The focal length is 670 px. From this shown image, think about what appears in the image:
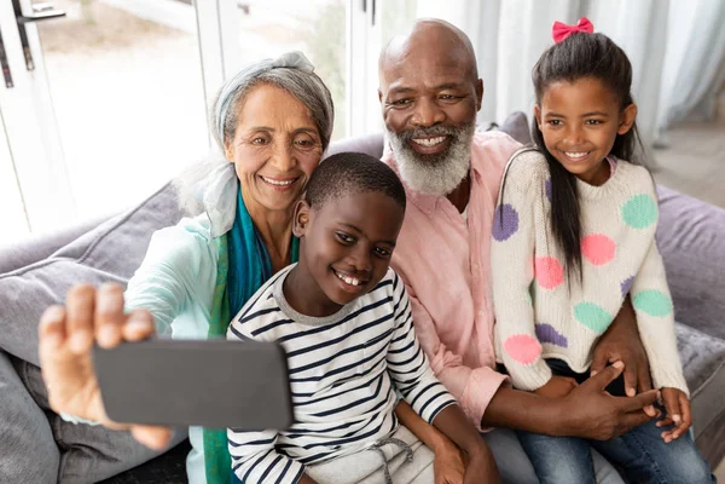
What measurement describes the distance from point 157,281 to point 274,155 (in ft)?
1.03

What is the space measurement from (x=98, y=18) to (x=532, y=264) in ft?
5.71

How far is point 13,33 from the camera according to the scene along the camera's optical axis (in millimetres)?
2016

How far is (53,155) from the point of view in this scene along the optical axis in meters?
2.32

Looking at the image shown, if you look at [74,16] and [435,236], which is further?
[74,16]

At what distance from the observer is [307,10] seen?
107 inches

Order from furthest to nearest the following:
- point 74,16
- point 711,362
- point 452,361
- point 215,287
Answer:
point 74,16, point 711,362, point 452,361, point 215,287

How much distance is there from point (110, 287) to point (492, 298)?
1.03 m

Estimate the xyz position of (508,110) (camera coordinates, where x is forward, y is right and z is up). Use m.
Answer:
(2.97, 0.64, 0.58)

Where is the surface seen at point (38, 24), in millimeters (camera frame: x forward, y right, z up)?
(2111, -1021, 683)

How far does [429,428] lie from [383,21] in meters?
1.88

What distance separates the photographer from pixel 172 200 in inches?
65.6

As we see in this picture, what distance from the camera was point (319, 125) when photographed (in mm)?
1282

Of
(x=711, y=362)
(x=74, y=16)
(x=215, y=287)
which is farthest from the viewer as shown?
(x=74, y=16)

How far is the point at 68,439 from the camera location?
1.37m

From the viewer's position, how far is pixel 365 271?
1.11 metres

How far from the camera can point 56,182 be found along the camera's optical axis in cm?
236

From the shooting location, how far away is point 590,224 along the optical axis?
148 cm

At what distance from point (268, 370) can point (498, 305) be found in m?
0.94

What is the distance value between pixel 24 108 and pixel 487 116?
73.8 inches

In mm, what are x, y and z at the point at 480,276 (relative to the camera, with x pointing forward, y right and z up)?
(1524, 268, -78)

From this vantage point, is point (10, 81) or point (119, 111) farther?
point (119, 111)
